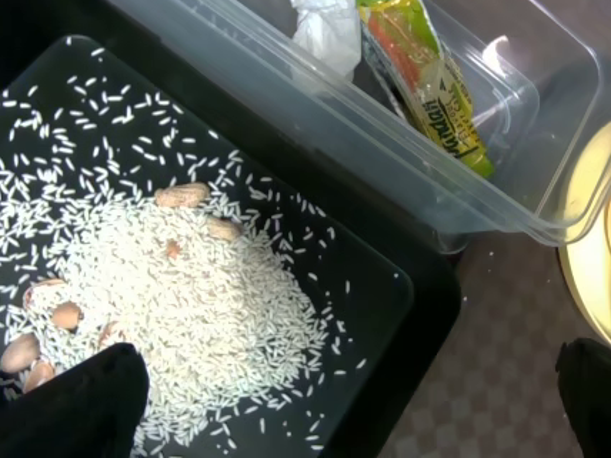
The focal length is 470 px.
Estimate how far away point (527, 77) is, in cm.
31.1
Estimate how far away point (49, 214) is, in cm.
23.2
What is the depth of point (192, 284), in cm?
24.4
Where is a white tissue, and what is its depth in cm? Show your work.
Location: (327, 34)
Edges: (298, 15), (354, 3)
Span in the image = sqrt((354 - 298)**2 + (15 - 3)**2) = 57 px
Physical span ~ 3.3 cm
Distance from the camera = focal length * physical span / span in the image = 470 * 3.3 / 57 = 27.2 cm
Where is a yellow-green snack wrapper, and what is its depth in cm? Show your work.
Location: (413, 59)
Edges: (401, 95), (457, 68)
Span in the image = sqrt((457 - 401)**2 + (95 - 68)**2) = 62 px
Physical span ~ 3.9 cm
Distance from the camera = focal length * physical span / span in the image = 470 * 3.9 / 62 = 29.6 cm
